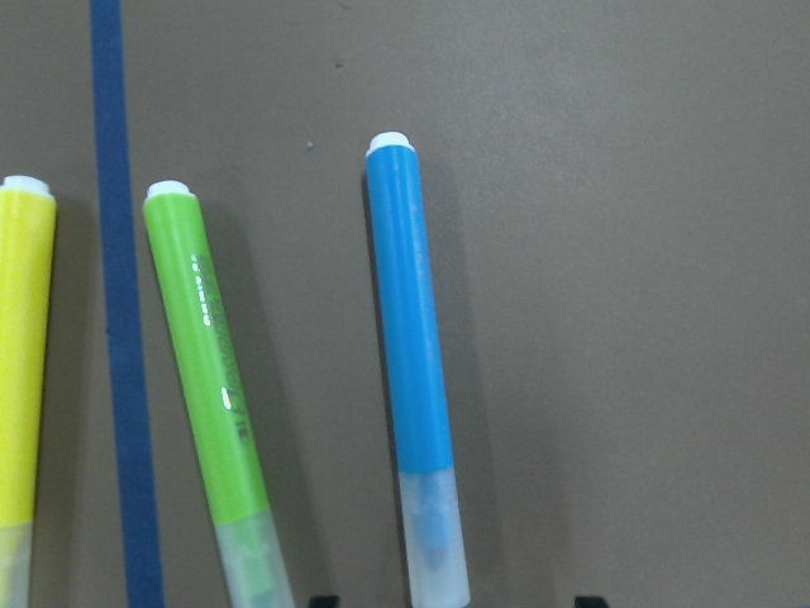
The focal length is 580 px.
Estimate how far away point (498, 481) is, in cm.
16.4
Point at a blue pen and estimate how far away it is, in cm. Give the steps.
Pixel: (432, 522)
Edge pixels: (388, 374), (442, 367)
Apparent span = sqrt((442 - 388)^2 + (374 - 367)^2) = 54 px
True span: about 1.4 cm
Distance = focal length * true span / apparent span = 580 * 1.4 / 54 = 15.0 cm
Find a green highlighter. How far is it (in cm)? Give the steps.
Pixel: (257, 579)
Edge pixels: (187, 404), (242, 390)
Apparent span = sqrt((242 - 187)^2 + (404 - 390)^2) = 57 px
True span: about 1.5 cm
Distance = focal length * true span / apparent span = 580 * 1.5 / 57 = 15.3 cm
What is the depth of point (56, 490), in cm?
16.2
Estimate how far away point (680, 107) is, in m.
0.185
